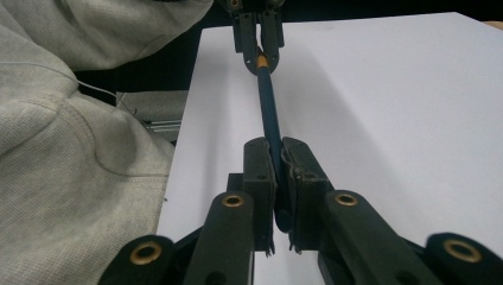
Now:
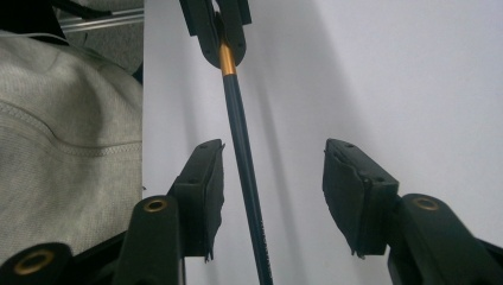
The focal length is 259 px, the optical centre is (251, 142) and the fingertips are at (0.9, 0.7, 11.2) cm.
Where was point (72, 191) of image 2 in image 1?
[92, 205]
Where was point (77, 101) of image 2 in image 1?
[120, 137]
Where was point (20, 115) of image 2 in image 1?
[81, 121]
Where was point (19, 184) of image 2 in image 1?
[55, 175]
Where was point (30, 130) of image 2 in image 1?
[83, 134]
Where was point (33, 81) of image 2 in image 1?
[97, 108]
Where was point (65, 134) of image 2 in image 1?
[104, 156]
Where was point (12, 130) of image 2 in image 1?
[72, 126]
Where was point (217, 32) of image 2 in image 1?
[258, 45]
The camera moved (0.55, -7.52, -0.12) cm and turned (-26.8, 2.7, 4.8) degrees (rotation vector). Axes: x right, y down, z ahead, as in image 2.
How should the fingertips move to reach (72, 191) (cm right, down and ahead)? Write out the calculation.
In image 1: (92, 205)
Lens distortion: small
With the camera's turn undone = (92, 205) rotated by (26.8, -2.7, -4.8) degrees = (78, 96)
Parallax in y = 96 - 191 = -95 px
Pixels from centre = 96 - 142 = -46 px
Depth = (focal length * move down - pixels from centre * move ahead) / parallax = (259 * (-7.52) - (-46) * (-0.12)) / (-95) = (-1947.68 - 5.52) / (-95) = -1953.2 / (-95) = 20.6 cm
Right of the camera = (x - centre x) * depth / focal length = (72 - 251) * 20.6 / 259 = -14.2 cm
Down from the camera = (y - centre y) * depth / focal length = (191 - 142) * 20.6 / 259 = 3.9 cm
Offset = (right, down, depth) - fingertips = (-14.2, 3.9, 20.6) - (0.9, 0.7, 11.2) = (-15.1, 3.2, 9.4) cm
Would closing now pinch that exact spot? no
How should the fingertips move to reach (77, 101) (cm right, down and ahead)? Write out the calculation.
In image 1: (120, 137)
Lens distortion: small
With the camera's turn undone = (120, 137) rotated by (26.8, -2.7, -4.8) degrees = (81, 17)
Parallax in y = 17 - 101 = -84 px
Pixels from centre = 17 - 142 = -125 px
Depth = (focal length * move down - pixels from centre * move ahead) / parallax = (259 * (-7.52) - (-125) * (-0.12)) / (-84) = (-1947.68 - 15) / (-84) = -1962.68 / (-84) = 23.4 cm
Right of the camera = (x - centre x) * depth / focal length = (77 - 251) * 23.4 / 259 = -15.7 cm
Down from the camera = (y - centre y) * depth / focal length = (101 - 142) * 23.4 / 259 = -3.7 cm
Offset = (right, down, depth) - fingertips = (-15.7, -3.7, 23.4) - (0.9, 0.7, 11.2) = (-16.6, -4.4, 12.2) cm
Would closing now pinch that exact spot? no
